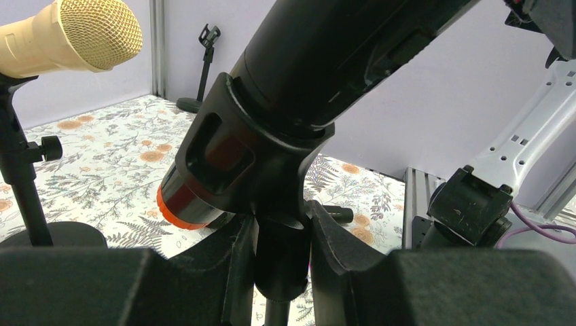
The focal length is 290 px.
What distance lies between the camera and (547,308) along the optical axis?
3.0 centimetres

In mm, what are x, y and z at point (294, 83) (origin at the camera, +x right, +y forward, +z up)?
(1, 80, 23)

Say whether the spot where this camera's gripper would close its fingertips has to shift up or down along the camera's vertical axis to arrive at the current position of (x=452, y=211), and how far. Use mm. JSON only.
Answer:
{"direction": "down", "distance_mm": 37}

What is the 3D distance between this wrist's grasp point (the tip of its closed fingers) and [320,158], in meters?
0.525

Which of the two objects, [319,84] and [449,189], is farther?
[449,189]

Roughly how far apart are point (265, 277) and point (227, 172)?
46mm

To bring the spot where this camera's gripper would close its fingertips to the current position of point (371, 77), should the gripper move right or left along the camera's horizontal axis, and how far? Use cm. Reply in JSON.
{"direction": "right", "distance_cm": 2.4}

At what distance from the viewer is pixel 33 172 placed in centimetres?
26.4

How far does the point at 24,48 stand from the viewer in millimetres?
191

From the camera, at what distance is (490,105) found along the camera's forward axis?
0.603 m

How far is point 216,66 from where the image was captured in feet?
2.554

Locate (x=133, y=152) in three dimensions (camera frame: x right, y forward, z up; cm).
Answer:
(-29.3, 54.5, 2.6)

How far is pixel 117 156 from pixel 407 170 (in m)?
0.625

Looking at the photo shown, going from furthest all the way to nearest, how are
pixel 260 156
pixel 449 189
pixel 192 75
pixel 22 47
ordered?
pixel 192 75 → pixel 449 189 → pixel 22 47 → pixel 260 156

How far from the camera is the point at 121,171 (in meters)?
0.488

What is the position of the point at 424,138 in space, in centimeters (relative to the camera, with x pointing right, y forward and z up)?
(31.3, 67.6, 6.5)

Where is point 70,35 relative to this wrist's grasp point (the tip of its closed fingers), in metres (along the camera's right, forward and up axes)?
(-0.135, 0.032, 0.100)

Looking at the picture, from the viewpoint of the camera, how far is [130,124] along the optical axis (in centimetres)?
63.5

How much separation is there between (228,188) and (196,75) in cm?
78.8

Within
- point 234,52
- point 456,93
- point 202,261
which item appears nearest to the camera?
point 202,261

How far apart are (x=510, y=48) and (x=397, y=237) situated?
1.397ft

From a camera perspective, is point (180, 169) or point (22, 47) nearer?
point (180, 169)

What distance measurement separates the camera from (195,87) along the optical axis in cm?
82.5

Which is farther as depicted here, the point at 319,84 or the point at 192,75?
the point at 192,75

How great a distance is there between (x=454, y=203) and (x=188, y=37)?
737 millimetres

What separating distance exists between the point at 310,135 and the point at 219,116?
0.097 feet

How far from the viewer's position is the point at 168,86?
0.855 meters
